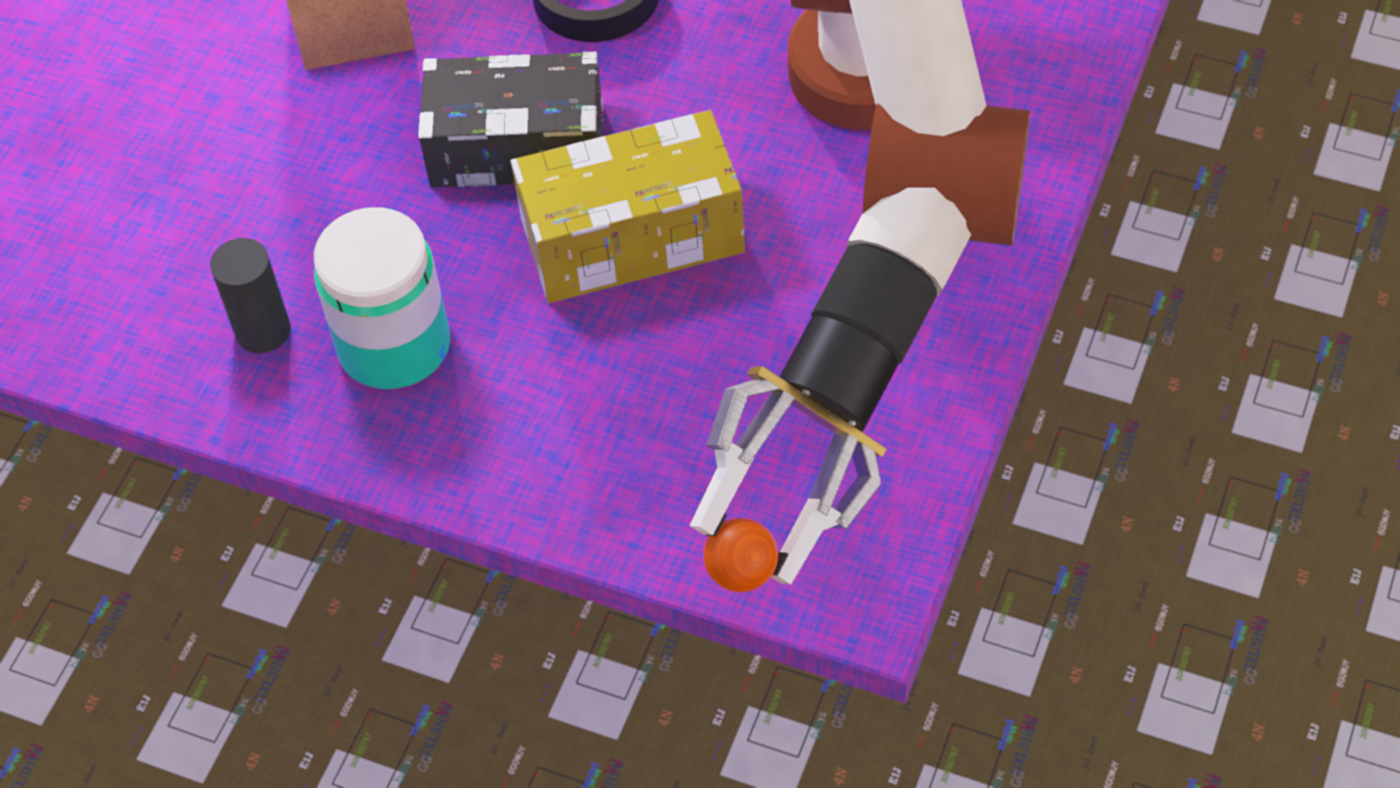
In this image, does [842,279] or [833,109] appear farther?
[833,109]

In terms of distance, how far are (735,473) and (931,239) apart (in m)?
0.179

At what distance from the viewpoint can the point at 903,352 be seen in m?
1.407

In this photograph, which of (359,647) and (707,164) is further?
(359,647)

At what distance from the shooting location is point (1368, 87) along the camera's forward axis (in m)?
2.736

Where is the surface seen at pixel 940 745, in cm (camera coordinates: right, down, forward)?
(23.0, 33.6, 231.5)

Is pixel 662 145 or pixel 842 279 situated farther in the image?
pixel 662 145

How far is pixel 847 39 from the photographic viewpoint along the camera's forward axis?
165.9 cm

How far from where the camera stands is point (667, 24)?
1768 millimetres

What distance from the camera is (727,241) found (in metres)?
1.634

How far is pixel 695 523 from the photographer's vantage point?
4.515 ft

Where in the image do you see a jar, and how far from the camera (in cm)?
[381,298], 151.7 cm

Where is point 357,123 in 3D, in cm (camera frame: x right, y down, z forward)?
(-24.5, -19.3, 173.0)

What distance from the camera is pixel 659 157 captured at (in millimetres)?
1610

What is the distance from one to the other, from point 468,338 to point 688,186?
180 mm

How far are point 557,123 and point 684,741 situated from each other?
0.861m

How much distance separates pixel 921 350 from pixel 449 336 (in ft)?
1.029

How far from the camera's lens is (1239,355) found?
254.5 centimetres
